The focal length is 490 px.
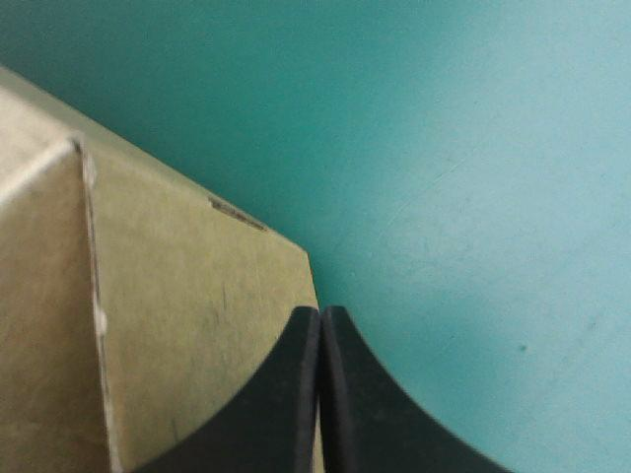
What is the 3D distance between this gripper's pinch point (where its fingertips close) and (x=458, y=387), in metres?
0.186

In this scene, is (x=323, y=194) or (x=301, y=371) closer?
(x=301, y=371)

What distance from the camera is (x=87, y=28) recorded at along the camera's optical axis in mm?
398

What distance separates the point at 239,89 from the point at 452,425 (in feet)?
0.844

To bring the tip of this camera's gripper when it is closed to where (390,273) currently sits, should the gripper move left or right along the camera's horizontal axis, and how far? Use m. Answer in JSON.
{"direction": "right", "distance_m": 0.046}

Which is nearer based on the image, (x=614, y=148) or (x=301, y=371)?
(x=301, y=371)

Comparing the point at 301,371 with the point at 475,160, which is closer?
the point at 301,371

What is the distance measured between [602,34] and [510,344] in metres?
0.192

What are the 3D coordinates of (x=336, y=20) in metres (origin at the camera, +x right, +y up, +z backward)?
(0.015, 0.135, -0.340)

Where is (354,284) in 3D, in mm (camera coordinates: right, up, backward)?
(25, -44, -304)

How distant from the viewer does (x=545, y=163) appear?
11.32 inches

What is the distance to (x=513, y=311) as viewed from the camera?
10.87 inches

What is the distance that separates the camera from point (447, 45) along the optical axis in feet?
1.046

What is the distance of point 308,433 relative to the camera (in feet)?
0.232

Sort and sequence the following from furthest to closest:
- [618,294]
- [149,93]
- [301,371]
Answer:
1. [149,93]
2. [618,294]
3. [301,371]

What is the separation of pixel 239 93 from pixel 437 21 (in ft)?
0.471

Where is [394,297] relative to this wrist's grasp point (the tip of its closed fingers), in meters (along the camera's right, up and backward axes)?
(0.047, -0.019, -0.174)

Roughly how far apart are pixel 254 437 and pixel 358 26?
315 mm

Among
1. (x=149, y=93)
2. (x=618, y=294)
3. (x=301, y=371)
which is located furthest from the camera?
(x=149, y=93)

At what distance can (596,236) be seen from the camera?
0.272m

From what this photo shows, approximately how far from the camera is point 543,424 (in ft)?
0.857

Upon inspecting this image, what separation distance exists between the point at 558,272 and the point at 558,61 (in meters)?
0.128

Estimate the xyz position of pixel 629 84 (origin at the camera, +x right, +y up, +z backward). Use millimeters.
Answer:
(182, 75, -284)

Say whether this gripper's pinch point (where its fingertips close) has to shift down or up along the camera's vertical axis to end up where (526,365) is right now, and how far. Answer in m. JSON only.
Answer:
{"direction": "down", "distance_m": 0.051}

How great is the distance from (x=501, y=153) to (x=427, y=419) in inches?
9.87

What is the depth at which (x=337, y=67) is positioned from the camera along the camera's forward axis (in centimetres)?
33.5

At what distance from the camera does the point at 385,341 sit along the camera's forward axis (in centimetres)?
29.2
